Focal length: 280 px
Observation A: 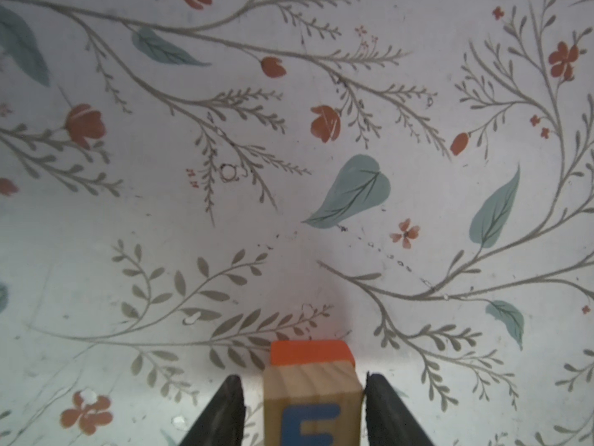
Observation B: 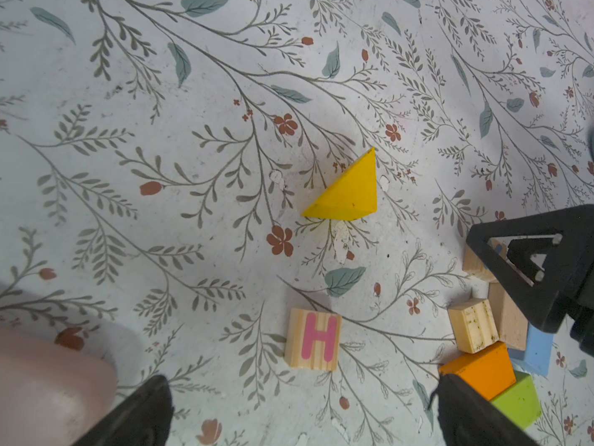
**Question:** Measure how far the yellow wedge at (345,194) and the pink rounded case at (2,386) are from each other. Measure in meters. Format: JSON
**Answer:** {"value_m": 0.166}

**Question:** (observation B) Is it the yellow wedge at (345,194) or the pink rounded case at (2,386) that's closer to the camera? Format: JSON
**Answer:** {"value": "pink rounded case"}

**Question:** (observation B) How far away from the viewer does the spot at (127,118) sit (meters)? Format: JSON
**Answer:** {"value_m": 0.166}

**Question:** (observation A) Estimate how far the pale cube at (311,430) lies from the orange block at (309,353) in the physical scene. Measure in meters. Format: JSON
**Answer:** {"value_m": 0.023}

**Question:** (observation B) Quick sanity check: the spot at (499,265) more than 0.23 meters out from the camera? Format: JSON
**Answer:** {"value": false}

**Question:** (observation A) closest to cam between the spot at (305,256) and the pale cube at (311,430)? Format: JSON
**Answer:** {"value": "pale cube at (311,430)"}

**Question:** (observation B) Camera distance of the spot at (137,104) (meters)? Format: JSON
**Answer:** {"value_m": 0.169}

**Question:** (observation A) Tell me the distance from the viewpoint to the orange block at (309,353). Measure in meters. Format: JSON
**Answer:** {"value_m": 0.100}

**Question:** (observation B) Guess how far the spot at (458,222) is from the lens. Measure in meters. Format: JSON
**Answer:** {"value_m": 0.232}

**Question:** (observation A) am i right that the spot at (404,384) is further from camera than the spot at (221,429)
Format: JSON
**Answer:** {"value": true}

